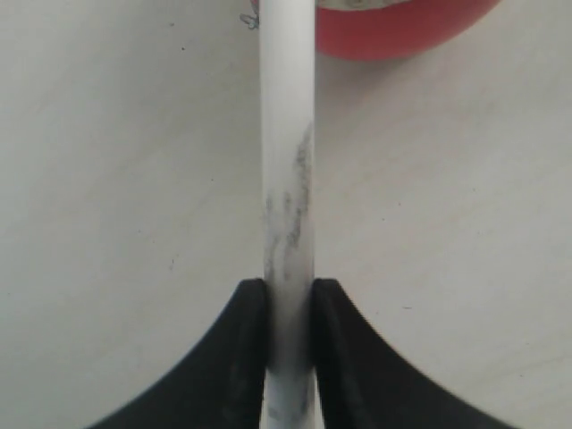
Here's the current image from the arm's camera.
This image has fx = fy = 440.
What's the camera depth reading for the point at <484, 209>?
About 0.23 meters

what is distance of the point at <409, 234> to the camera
About 0.24 meters

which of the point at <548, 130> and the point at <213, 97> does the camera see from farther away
The point at <213, 97>

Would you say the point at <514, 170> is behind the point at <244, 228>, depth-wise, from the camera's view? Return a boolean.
False

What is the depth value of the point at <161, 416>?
About 0.06 meters

